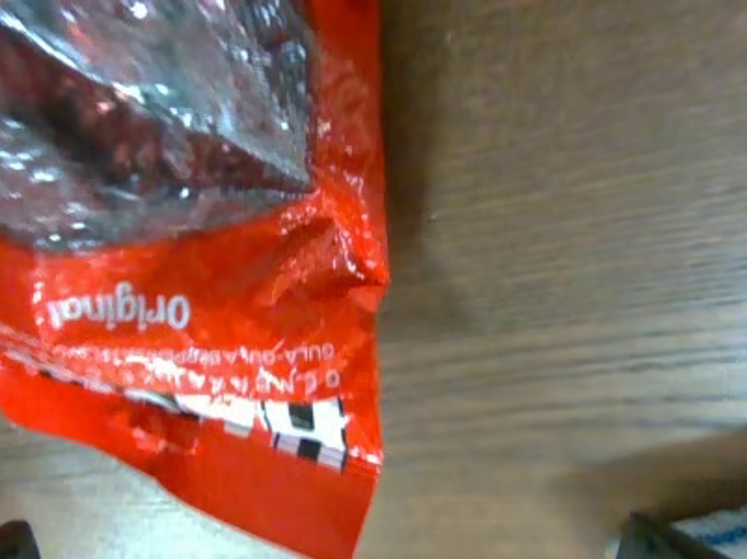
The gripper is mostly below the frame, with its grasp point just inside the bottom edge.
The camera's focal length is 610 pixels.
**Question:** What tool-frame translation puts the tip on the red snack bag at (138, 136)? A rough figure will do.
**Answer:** 3 centimeters left, 6 centimeters up and 4 centimeters forward in the hand's frame.

